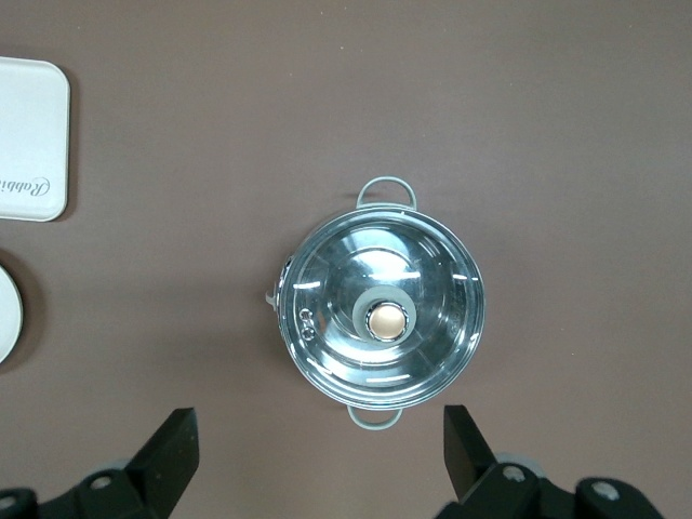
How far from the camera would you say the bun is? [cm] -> Bun not found
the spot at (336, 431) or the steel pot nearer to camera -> steel pot
